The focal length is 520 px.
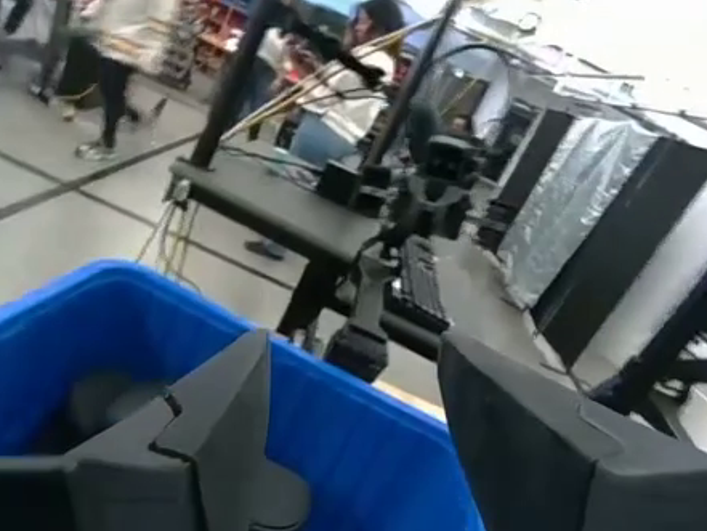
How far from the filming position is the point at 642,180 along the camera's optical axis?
350.6 centimetres

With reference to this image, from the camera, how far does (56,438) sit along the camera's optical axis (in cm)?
47.6

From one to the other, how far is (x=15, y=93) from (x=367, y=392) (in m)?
4.139

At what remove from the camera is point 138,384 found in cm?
52.3

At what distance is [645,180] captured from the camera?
350.0 centimetres

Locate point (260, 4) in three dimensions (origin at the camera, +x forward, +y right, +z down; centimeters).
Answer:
(98.4, -18.1, -50.5)

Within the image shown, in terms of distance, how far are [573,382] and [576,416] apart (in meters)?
3.666

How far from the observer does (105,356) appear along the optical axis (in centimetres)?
52.4

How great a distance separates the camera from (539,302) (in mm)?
4114

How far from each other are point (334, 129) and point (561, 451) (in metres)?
2.871

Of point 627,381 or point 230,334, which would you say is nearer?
point 230,334

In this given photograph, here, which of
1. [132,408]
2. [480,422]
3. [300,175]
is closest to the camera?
[480,422]

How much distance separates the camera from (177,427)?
2.49 inches

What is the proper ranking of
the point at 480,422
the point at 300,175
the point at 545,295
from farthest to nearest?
the point at 545,295
the point at 300,175
the point at 480,422

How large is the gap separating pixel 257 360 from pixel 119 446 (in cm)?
3.3

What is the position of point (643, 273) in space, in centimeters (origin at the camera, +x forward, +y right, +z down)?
(349.9, 185.9, 5.2)

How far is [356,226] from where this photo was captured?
120.4cm

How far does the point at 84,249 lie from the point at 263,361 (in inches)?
99.83

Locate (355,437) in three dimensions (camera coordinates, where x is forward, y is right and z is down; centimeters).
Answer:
(51.9, 0.0, 17.1)

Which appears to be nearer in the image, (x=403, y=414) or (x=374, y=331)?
(x=403, y=414)

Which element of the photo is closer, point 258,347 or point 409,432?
point 258,347

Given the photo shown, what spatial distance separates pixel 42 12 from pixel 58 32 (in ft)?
1.122

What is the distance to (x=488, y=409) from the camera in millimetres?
85
